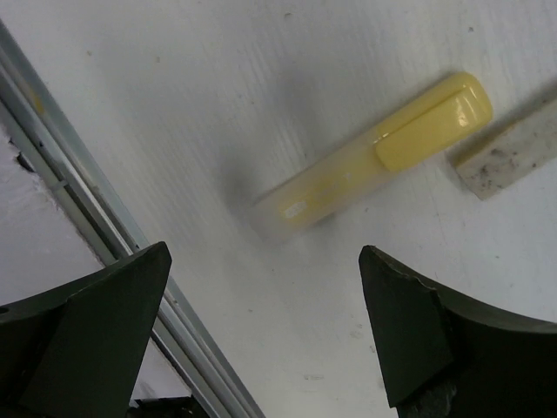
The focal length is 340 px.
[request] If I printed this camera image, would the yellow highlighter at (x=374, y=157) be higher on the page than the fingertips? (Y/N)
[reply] Y.
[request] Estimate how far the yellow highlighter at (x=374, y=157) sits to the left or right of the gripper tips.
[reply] That's 47 mm right.
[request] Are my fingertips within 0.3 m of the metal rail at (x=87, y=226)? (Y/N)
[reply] Y
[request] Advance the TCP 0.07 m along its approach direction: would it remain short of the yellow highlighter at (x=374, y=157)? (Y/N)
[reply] N
